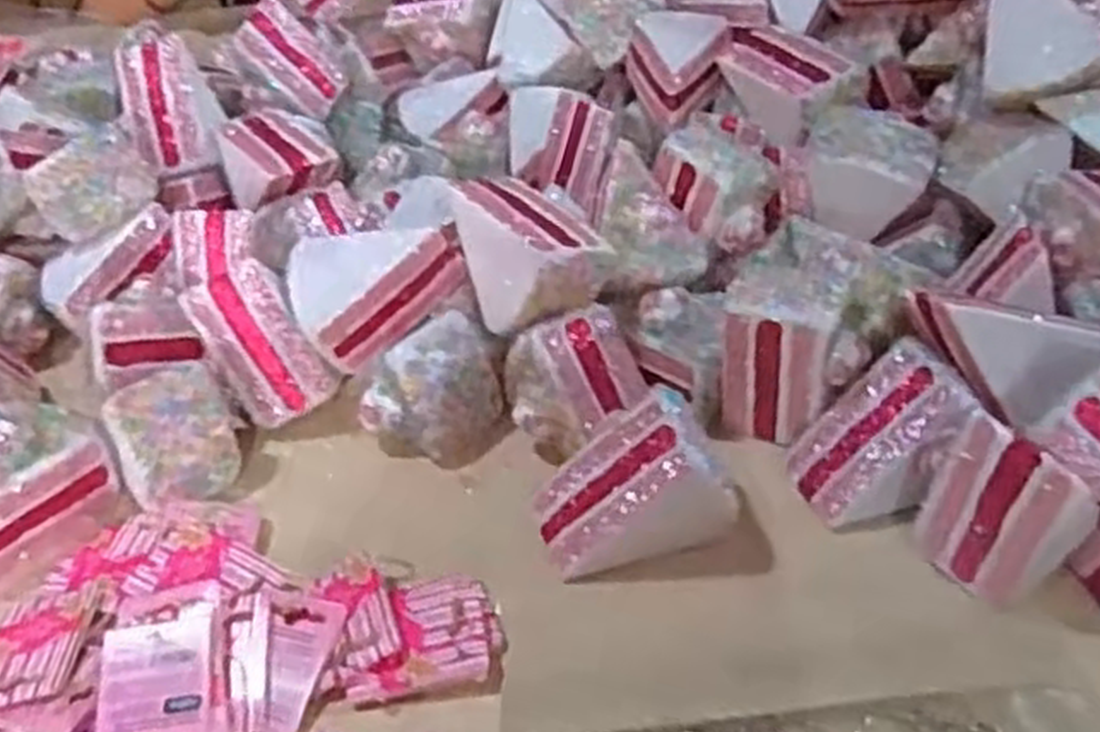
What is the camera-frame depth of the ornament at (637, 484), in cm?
49.6
